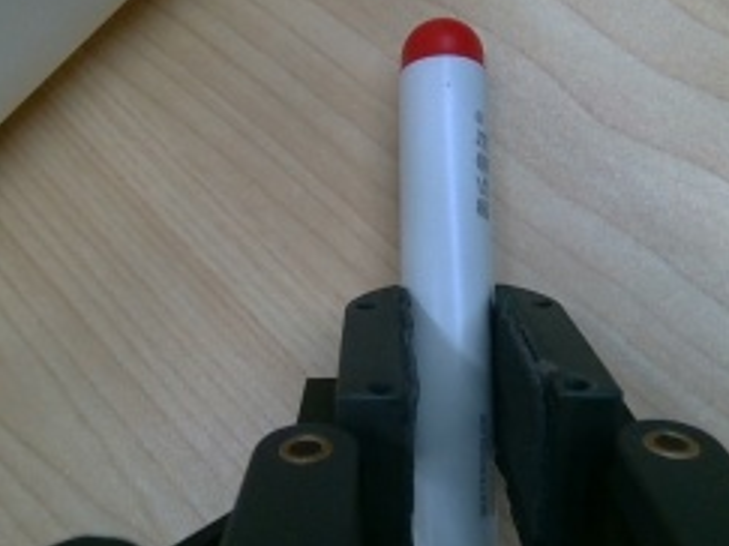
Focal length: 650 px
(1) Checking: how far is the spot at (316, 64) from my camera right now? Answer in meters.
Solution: 0.124 m
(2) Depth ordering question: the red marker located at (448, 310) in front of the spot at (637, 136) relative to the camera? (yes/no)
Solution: yes
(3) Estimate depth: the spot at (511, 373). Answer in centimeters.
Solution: 7.9 cm
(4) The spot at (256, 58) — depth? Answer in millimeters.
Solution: 125 mm
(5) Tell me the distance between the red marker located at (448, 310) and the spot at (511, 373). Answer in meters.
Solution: 0.012 m
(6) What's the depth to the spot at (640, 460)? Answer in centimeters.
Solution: 6.3 cm
